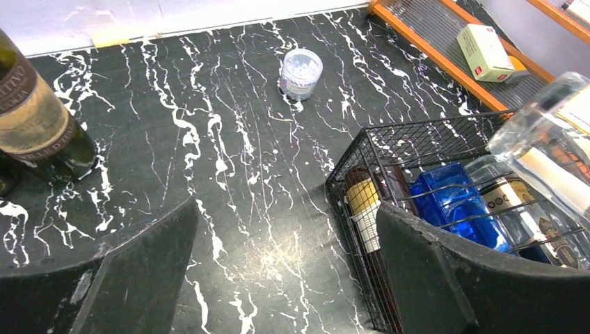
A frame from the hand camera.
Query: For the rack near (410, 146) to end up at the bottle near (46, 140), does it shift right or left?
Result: left
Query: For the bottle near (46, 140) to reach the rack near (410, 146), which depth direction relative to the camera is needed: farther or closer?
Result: farther
